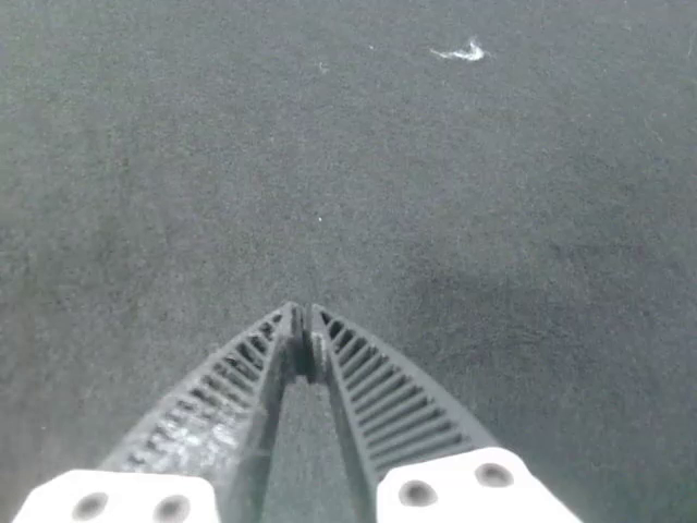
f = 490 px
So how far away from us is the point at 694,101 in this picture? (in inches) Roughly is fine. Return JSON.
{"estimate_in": 8}
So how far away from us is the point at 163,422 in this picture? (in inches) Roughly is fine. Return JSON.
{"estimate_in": 4}
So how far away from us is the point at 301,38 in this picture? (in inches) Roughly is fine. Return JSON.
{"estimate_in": 10}
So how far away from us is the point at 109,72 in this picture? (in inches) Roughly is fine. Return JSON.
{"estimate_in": 10}
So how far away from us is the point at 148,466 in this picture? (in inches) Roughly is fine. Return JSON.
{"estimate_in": 3}
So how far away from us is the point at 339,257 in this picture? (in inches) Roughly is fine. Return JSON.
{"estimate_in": 8}
